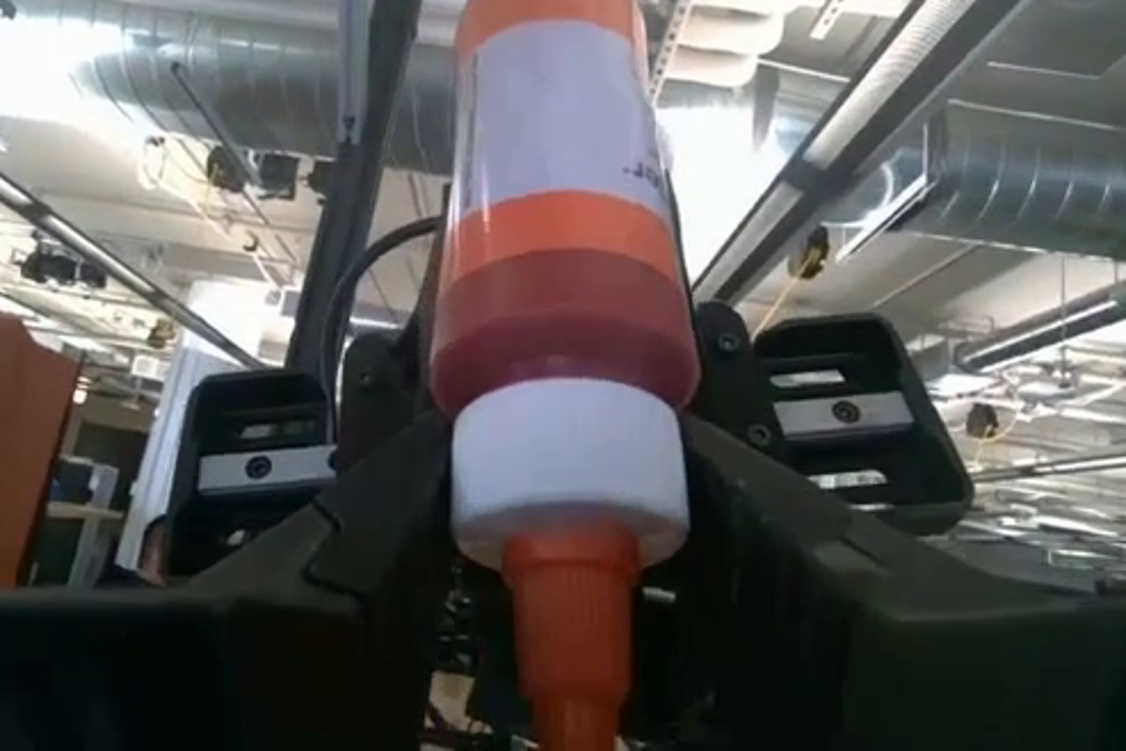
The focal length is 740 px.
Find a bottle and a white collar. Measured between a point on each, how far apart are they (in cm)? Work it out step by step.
Bottle: at (558, 272), depth ~ 9.6 cm
White collar: at (565, 466), depth ~ 8.3 cm
Gap in the image plane ~ 2.3 cm
Depth gap = 9.6 - 8.3 = 1.3 cm
Total distance = sqrt(gap in the image plane**2 + depth gap**2) = sqrt(2.3**2 + 1.3**2) = 2.6 cm
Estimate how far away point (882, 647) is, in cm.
6.0
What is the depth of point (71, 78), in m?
2.633
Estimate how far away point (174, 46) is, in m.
2.527
